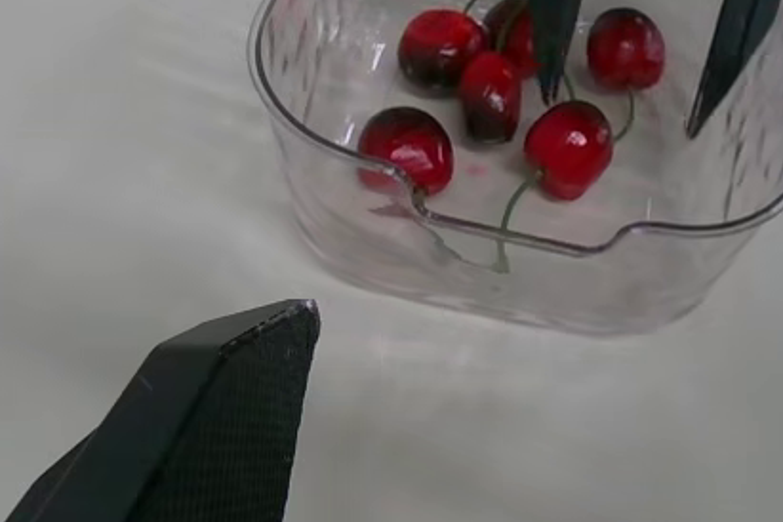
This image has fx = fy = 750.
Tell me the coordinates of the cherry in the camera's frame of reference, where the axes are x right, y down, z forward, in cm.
(4.5, -8.6, 28.5)

